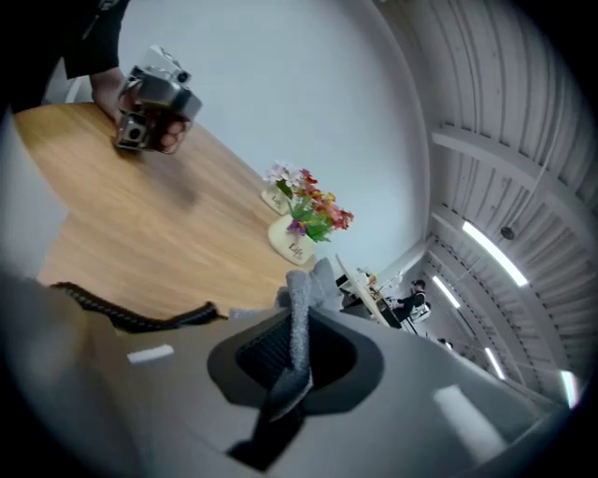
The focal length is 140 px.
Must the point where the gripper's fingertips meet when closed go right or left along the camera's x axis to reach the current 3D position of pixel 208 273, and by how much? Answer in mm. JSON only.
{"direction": "left", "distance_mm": 97}

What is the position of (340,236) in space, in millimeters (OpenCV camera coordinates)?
(581, -23, 1966)

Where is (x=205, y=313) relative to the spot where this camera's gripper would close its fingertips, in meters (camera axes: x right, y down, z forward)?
(-0.072, 0.010, -0.009)

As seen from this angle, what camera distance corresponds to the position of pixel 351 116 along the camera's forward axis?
3.190 ft

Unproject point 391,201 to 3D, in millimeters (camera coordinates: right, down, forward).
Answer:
(1332, -538, 1796)

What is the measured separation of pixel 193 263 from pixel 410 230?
11.152 feet

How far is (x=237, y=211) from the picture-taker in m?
0.301

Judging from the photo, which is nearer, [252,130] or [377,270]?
[252,130]

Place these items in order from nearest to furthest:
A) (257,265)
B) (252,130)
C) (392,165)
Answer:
(257,265), (252,130), (392,165)

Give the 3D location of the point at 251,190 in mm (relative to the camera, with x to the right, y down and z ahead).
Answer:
(-177, -174, 489)

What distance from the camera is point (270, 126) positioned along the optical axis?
2.836ft

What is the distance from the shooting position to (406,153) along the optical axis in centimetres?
135.8

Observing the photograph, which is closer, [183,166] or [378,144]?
[183,166]

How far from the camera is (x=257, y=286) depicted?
19.3 centimetres

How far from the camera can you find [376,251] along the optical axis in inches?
100.61

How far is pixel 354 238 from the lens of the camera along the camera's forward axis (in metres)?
2.089

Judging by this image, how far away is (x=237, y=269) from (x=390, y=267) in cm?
383.9

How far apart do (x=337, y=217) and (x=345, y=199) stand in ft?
4.658

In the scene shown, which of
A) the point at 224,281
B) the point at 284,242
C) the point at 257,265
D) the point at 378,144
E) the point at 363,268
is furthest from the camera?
the point at 363,268

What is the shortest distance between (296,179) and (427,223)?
3.656 m

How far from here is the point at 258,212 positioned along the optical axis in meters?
0.395

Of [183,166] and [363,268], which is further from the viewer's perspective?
[363,268]

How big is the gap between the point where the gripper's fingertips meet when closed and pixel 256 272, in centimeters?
12.3

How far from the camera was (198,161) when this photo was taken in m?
0.301

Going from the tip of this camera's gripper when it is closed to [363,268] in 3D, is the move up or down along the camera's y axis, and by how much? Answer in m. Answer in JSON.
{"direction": "down", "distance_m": 0.594}

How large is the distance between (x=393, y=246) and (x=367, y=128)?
2443 millimetres

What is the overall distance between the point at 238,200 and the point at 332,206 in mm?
239
